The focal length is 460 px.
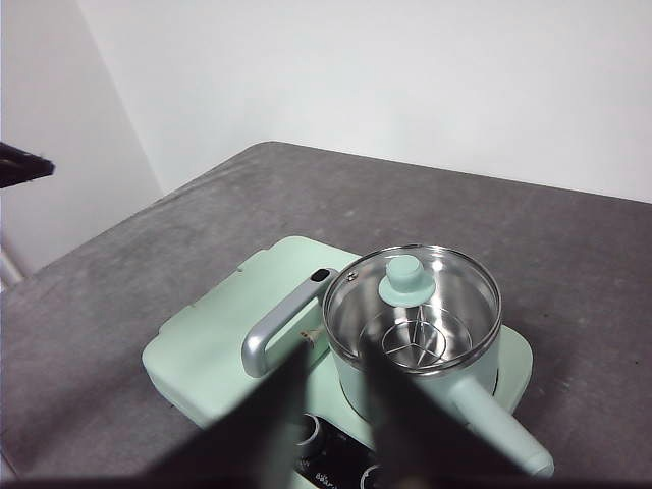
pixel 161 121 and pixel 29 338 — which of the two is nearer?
pixel 29 338

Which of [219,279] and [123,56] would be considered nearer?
[219,279]

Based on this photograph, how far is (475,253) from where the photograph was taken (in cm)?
67.4

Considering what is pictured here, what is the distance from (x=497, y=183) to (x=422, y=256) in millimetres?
433

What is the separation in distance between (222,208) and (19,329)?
388 mm

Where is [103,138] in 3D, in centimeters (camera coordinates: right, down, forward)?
(-73.4, -33.5, 146.9)

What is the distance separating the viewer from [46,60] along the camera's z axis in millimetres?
1289

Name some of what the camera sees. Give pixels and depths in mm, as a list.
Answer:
- steamer [448, 295]: 434 mm

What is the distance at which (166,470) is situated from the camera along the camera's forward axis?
0.220 feet

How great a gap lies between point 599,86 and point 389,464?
72.5 cm

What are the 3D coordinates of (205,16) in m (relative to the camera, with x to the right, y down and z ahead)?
(-0.294, -0.518, 1.056)

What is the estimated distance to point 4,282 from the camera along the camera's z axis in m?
1.399

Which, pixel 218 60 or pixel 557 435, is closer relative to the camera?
pixel 557 435

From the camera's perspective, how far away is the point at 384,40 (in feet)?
2.687

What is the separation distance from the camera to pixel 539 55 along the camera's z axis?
682 millimetres

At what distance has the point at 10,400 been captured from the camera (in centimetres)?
58.8

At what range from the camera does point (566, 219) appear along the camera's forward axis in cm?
69.9

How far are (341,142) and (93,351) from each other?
0.637 meters
